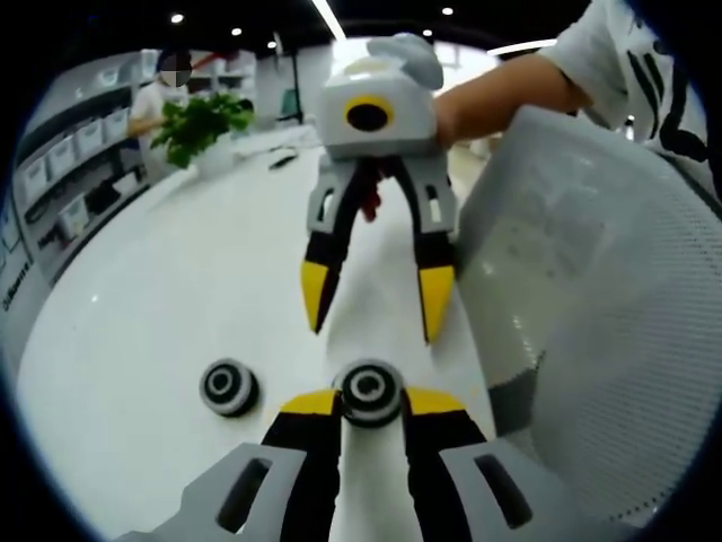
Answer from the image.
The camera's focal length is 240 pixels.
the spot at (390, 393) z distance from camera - 5 in.
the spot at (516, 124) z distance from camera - 7 in.
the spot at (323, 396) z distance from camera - 4 in.
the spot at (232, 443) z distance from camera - 4 in.
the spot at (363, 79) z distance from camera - 4 in.
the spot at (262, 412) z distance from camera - 5 in.
